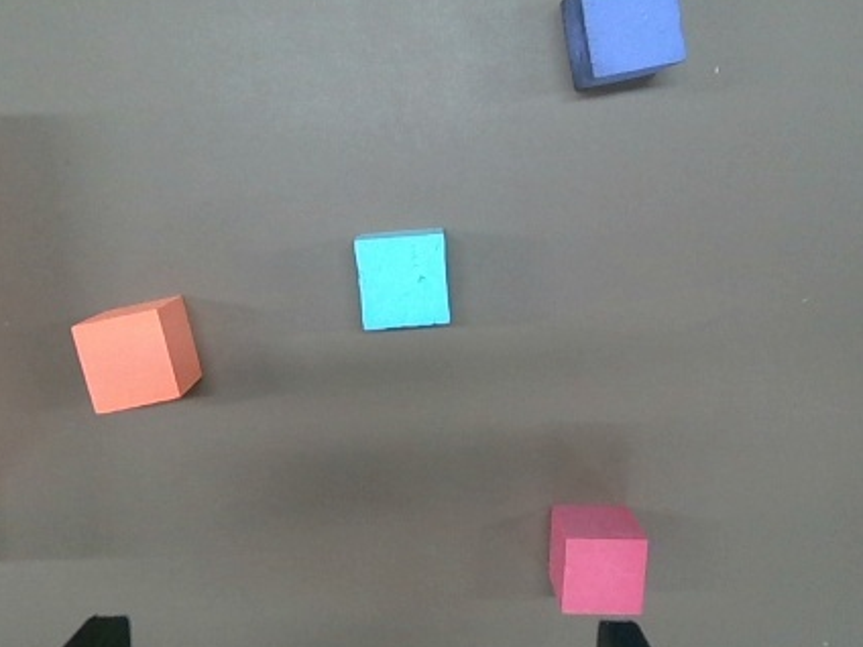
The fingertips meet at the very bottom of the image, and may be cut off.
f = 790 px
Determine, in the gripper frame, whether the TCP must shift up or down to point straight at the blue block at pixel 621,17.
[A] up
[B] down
A
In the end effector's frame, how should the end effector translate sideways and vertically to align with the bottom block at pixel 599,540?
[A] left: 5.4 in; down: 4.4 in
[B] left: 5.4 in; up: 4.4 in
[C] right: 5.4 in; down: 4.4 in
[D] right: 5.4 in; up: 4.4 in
C
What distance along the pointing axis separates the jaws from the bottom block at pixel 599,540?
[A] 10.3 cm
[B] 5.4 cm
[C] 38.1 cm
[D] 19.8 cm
C
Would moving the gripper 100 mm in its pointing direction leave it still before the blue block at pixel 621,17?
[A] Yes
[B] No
A
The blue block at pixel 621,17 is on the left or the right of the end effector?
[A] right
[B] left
A
